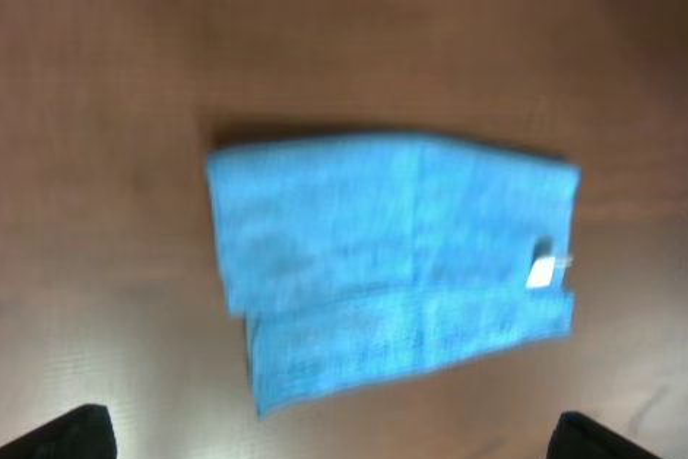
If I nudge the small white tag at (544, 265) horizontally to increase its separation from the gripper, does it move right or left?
right
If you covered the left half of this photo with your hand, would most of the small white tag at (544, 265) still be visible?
yes
